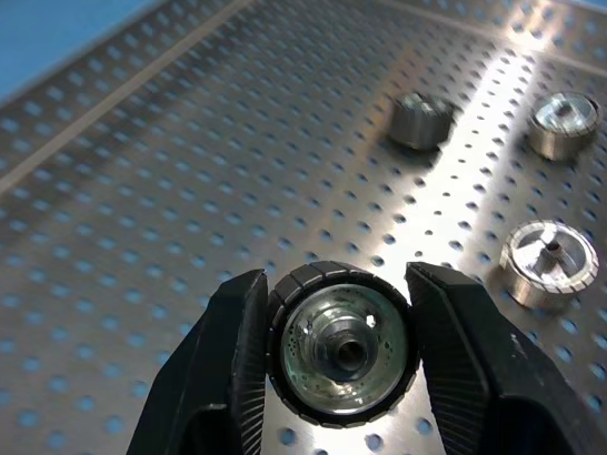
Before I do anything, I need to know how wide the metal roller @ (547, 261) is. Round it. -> Around 4 cm across.
